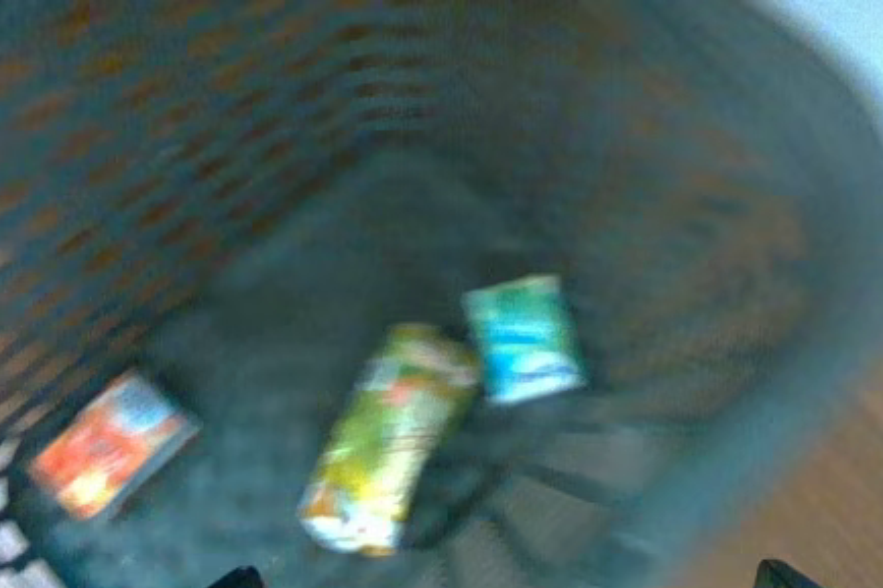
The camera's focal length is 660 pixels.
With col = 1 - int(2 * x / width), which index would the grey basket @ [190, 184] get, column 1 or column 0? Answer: column 1
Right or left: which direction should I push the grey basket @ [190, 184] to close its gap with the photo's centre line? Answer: right
